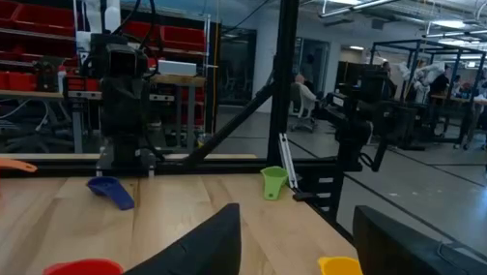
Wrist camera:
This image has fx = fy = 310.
To point right at the red cup at 87,267, I need to shift 0.21 metres to the left and 0.16 metres down.
The red cup at 87,267 lies ahead of the gripper tips, along the gripper axis, by 0.18 metres.
